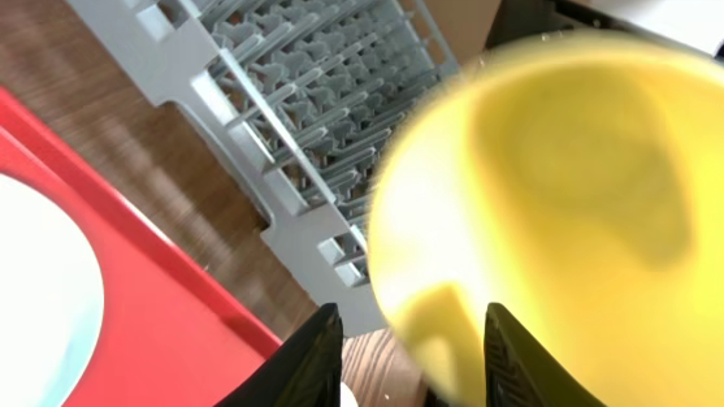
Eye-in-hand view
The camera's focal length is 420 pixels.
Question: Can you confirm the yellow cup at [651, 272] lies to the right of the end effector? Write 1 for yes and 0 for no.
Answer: 1

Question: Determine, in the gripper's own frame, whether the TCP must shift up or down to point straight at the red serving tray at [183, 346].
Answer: Move the gripper down.

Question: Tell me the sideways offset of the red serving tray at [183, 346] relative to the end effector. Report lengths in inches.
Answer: Roughly 7.3 inches left.

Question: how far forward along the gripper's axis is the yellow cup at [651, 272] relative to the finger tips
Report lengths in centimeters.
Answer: Roughly 1.9 centimeters.

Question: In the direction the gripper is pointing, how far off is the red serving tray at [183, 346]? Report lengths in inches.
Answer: Looks like 6.6 inches.

